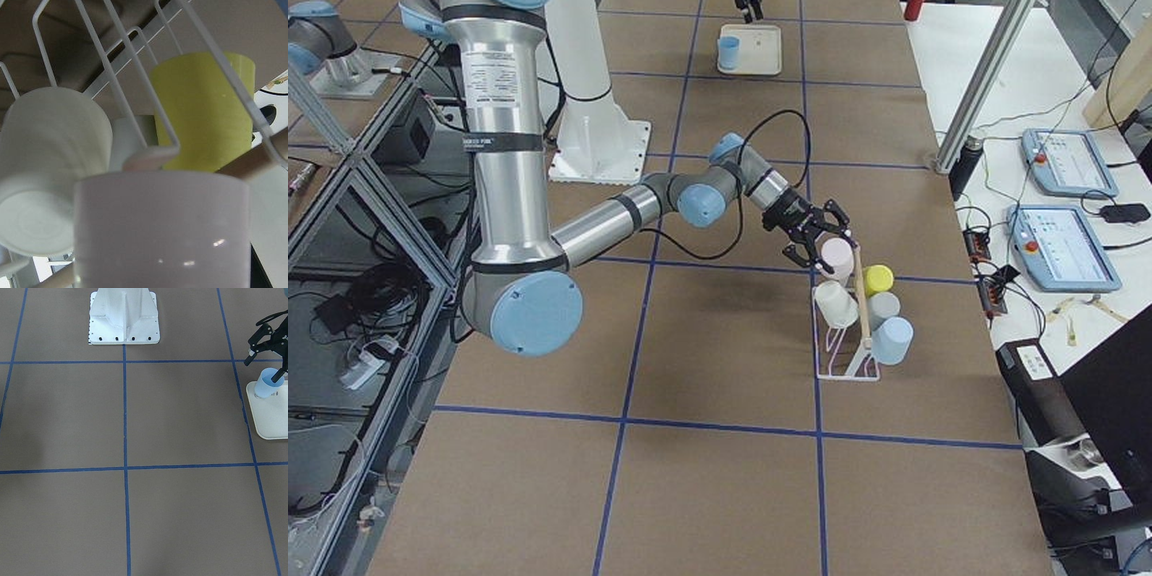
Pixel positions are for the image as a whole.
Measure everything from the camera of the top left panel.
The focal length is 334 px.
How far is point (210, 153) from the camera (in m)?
0.207
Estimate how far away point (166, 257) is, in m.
0.094
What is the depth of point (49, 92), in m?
0.203
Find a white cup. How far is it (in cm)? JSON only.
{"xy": [45, 179], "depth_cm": 15.0}
